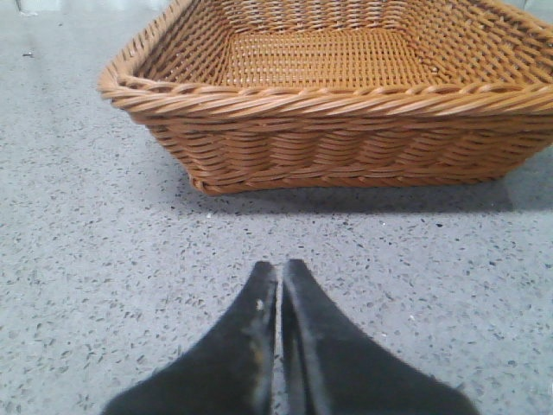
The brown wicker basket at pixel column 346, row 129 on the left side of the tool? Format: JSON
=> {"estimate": false}
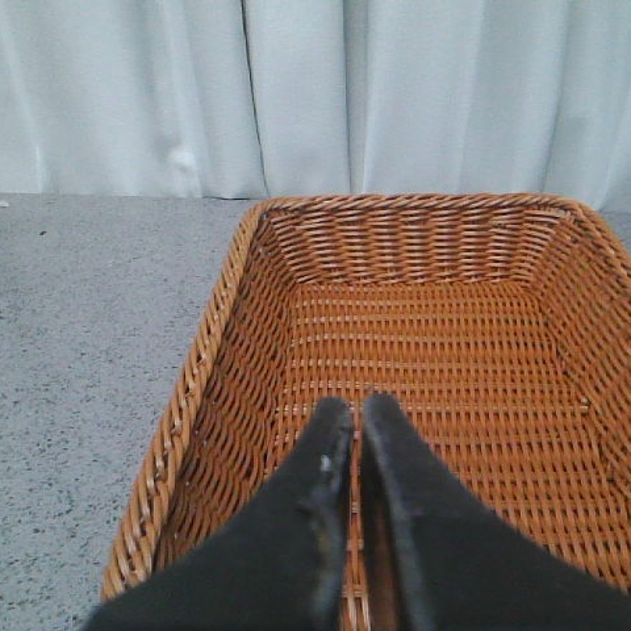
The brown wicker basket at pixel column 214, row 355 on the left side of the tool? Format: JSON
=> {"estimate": true}
